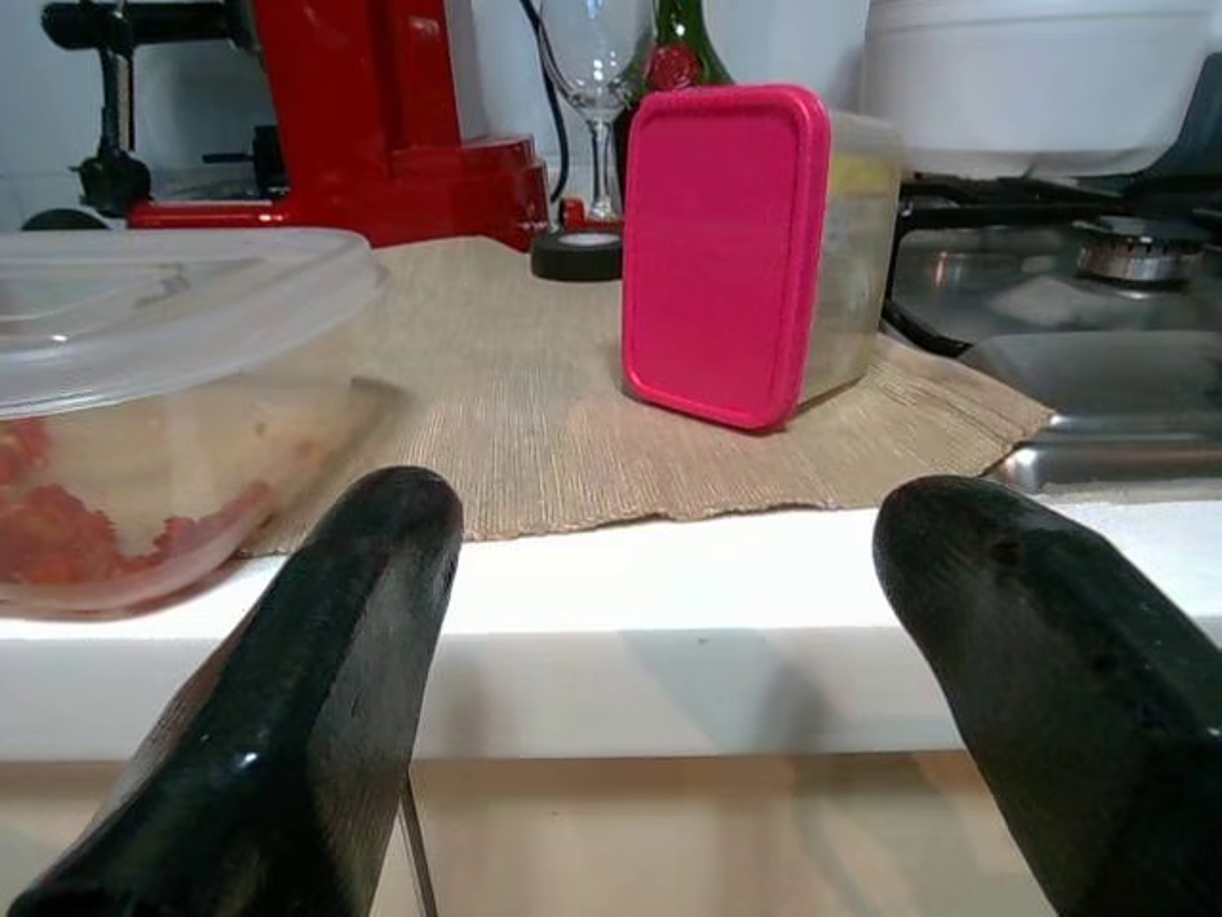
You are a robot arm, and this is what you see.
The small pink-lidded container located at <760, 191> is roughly 9 cm across.
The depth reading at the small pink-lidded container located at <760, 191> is 21 cm.
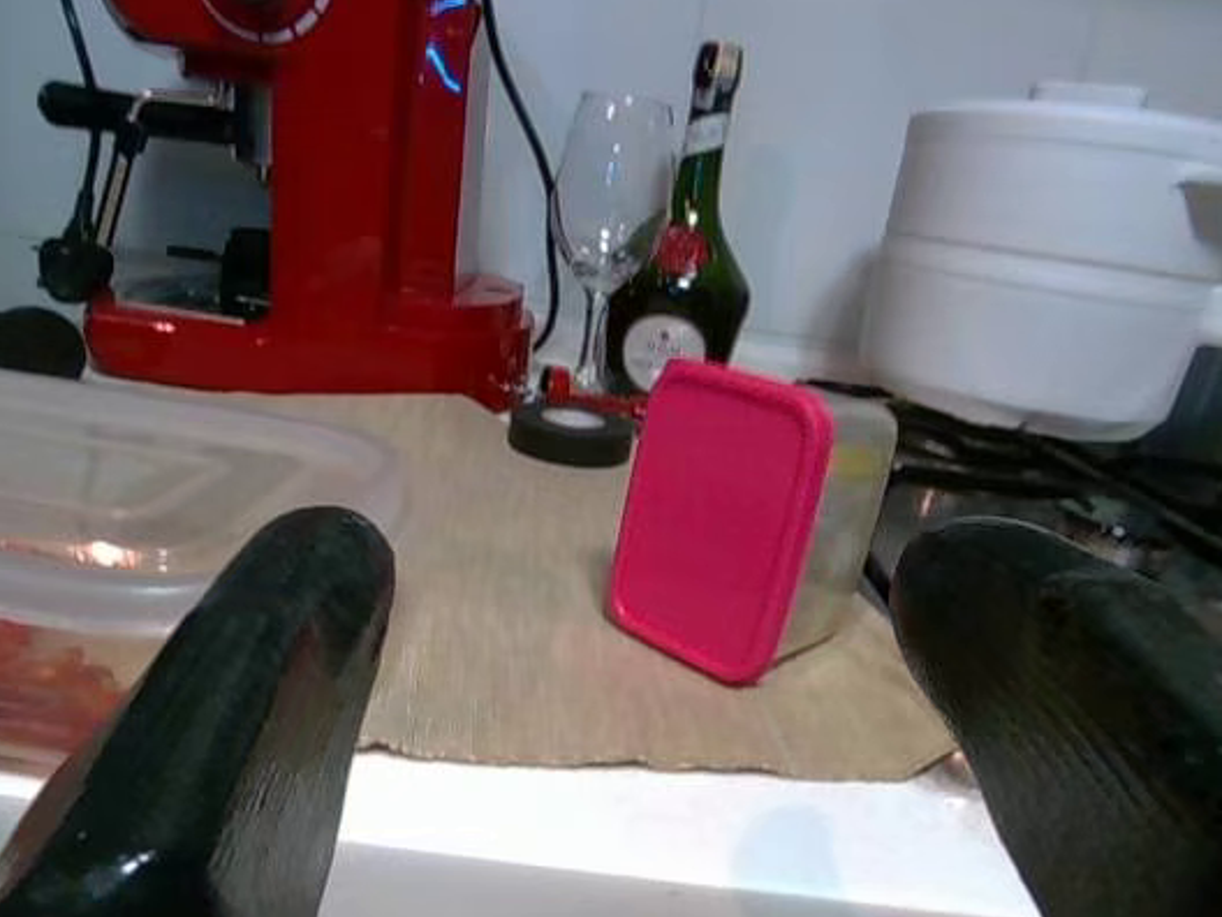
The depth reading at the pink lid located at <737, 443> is 29 cm.
